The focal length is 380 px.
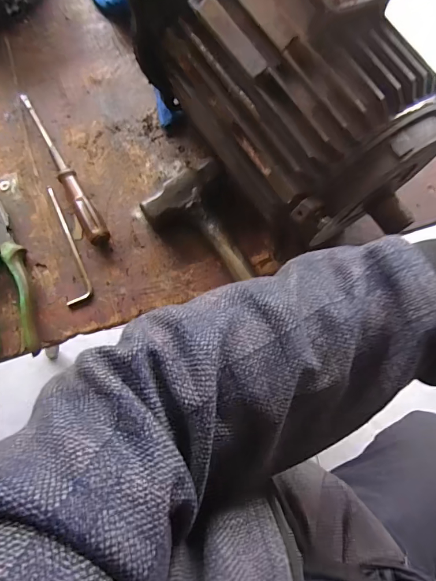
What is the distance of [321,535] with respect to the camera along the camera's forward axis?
293 millimetres

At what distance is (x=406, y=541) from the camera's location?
1.558ft

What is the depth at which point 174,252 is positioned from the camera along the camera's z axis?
1.473ft

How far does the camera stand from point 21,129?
48.0 cm

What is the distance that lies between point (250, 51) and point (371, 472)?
1.852 ft

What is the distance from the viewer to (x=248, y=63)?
0.303 meters

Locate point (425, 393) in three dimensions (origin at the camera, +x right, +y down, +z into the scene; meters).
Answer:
(0.536, 0.266, 0.974)

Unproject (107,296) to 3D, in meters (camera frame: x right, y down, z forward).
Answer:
(-0.127, 0.007, 0.433)

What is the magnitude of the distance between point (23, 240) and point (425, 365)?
43.1cm

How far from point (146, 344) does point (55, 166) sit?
1.201 feet

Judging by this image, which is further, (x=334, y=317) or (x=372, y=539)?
(x=372, y=539)

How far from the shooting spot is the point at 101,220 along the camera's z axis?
1.431 ft

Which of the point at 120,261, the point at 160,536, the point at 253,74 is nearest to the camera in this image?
the point at 160,536

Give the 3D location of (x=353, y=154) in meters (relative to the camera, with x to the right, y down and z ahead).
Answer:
(0.103, -0.104, 0.289)

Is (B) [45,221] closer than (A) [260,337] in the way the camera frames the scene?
No

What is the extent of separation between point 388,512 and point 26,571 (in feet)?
1.662

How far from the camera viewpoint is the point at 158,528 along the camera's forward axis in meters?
0.152

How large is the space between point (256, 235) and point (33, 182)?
28.3cm

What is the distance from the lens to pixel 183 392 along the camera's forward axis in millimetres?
186

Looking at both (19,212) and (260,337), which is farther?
(19,212)

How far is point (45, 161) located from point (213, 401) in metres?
0.415

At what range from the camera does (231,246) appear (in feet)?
1.392

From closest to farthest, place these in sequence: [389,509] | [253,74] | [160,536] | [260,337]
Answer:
[160,536], [260,337], [253,74], [389,509]
